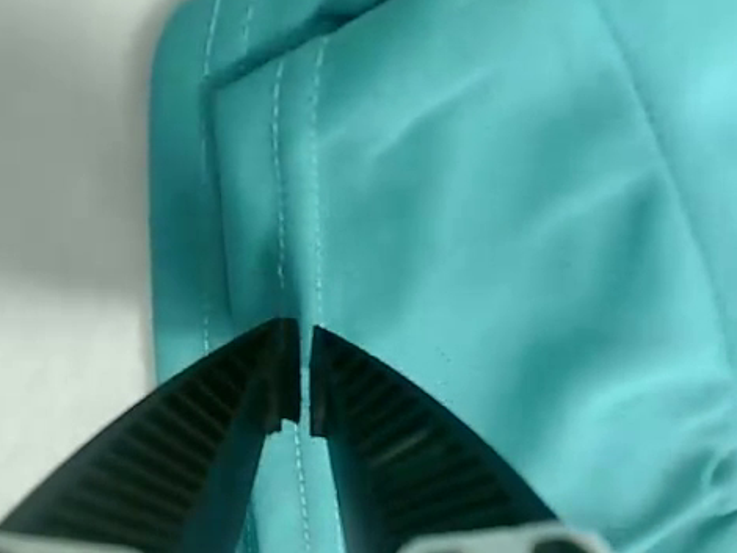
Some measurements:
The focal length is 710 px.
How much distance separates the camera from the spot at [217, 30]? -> 11.1 cm.
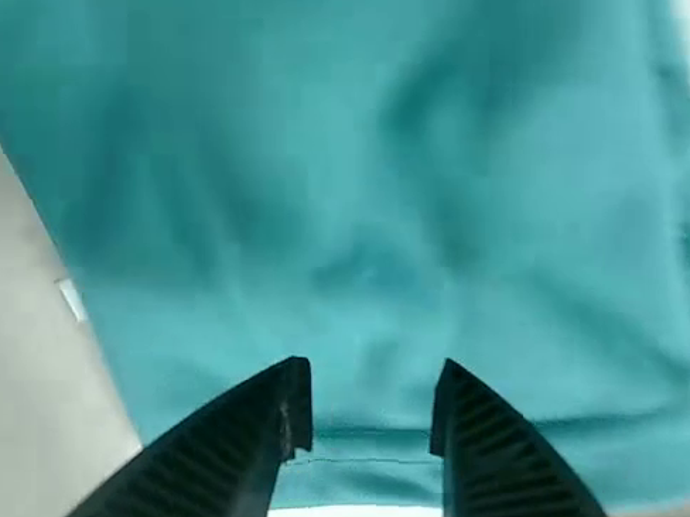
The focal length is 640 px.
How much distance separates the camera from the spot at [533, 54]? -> 15.9 cm.
